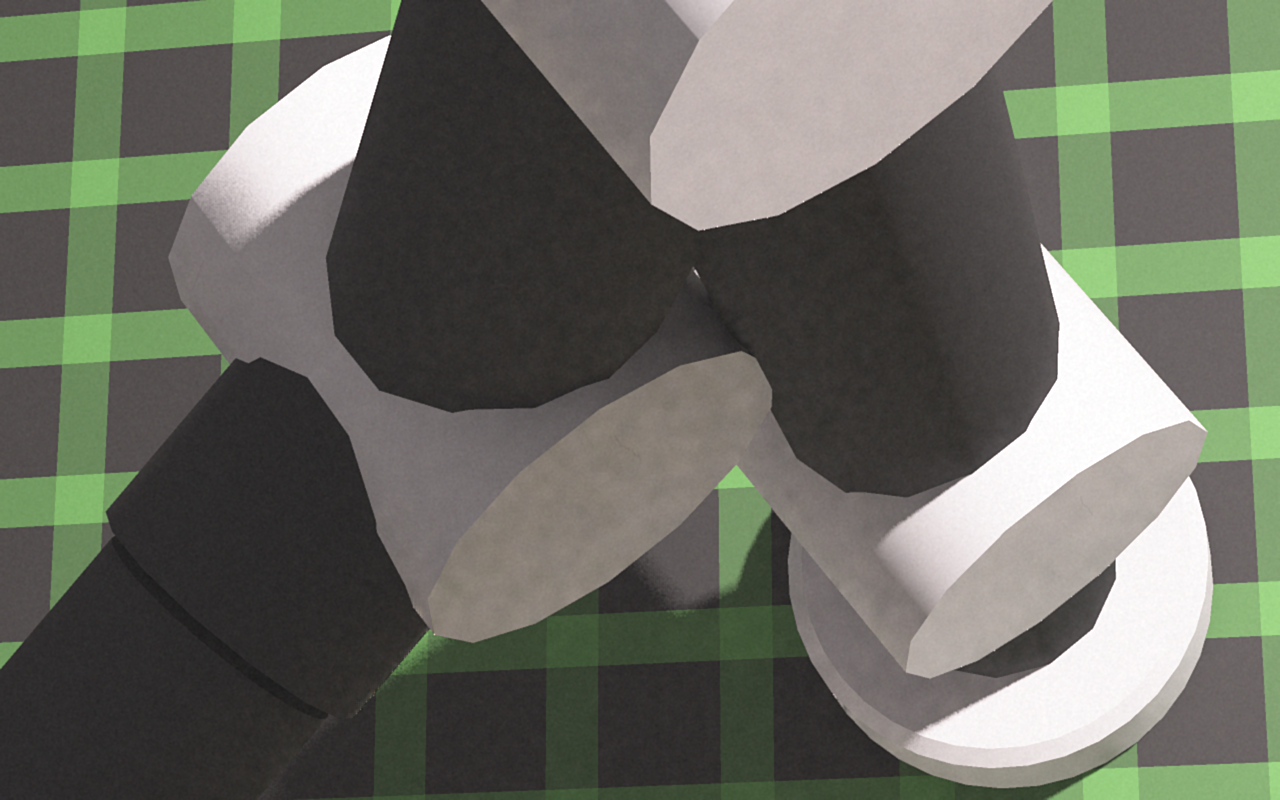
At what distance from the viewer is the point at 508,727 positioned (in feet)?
2.944

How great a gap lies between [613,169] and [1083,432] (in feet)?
0.652

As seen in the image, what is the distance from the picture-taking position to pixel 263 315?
0.628 meters

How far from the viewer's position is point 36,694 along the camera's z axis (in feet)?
2.071

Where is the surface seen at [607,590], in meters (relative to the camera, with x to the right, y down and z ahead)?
(-0.009, 0.050, 0.903)

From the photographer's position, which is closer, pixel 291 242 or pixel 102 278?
pixel 291 242

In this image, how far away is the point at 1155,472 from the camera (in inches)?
27.88

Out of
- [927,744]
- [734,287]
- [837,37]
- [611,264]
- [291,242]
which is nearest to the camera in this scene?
[837,37]

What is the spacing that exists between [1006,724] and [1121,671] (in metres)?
0.031

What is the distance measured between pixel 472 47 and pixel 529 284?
0.064 metres

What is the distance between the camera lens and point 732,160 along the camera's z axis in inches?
17.82

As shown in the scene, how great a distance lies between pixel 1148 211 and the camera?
0.903 m

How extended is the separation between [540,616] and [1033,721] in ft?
0.694

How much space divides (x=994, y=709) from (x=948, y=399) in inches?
8.75

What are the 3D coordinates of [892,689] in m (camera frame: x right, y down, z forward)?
(0.062, 0.071, 0.844)

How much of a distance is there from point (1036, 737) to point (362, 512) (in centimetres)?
26.5

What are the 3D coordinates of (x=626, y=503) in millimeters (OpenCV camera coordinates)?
(-3, 19, 642)

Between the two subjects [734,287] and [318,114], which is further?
[318,114]

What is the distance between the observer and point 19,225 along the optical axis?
0.968 metres

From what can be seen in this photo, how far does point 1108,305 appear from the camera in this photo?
89.8 cm

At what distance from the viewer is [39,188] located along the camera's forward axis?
970 millimetres

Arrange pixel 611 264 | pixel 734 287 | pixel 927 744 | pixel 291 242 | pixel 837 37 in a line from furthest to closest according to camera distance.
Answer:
1. pixel 927 744
2. pixel 291 242
3. pixel 734 287
4. pixel 611 264
5. pixel 837 37
